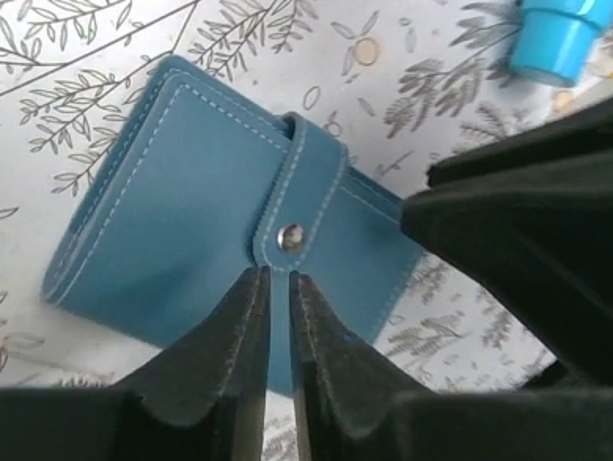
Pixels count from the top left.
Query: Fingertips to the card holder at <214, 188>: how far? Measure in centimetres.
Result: about 4.0 cm
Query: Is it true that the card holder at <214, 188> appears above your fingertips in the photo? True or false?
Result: true
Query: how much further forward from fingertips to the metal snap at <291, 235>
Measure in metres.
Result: about 0.031 m
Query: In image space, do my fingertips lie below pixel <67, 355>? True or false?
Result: false
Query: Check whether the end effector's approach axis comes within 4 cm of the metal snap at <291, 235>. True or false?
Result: true
